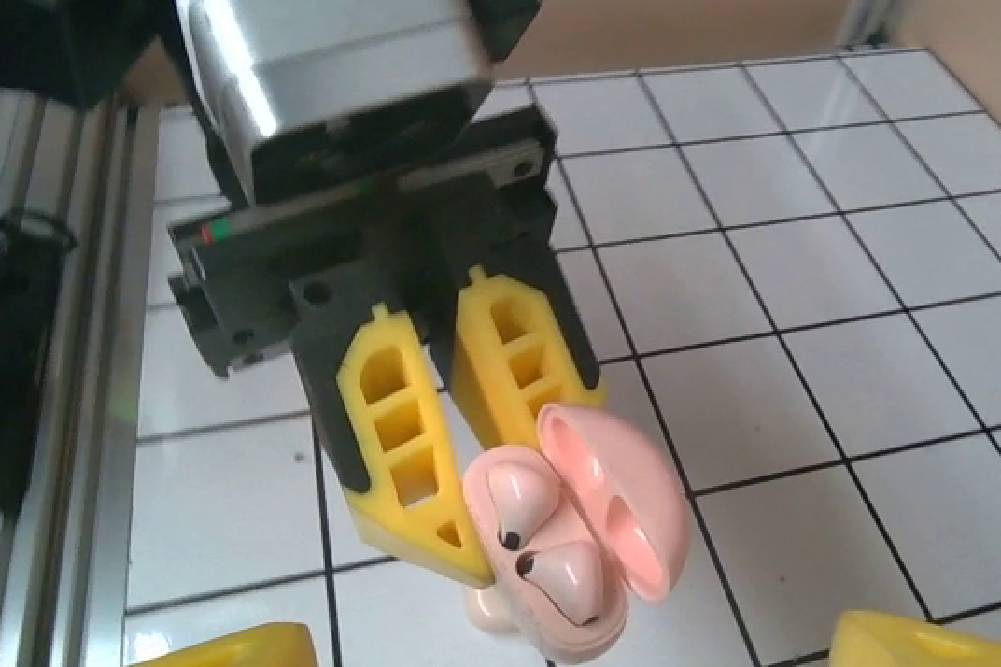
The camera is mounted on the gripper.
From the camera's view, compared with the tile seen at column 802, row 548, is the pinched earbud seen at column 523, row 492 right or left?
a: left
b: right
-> a
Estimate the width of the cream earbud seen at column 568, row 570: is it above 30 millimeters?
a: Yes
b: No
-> b
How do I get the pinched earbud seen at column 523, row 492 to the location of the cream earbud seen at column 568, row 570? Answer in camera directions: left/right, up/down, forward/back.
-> 9 millimeters right, then 14 millimeters down, then 9 millimeters back
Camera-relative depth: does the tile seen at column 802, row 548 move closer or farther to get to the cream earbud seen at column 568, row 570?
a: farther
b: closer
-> b
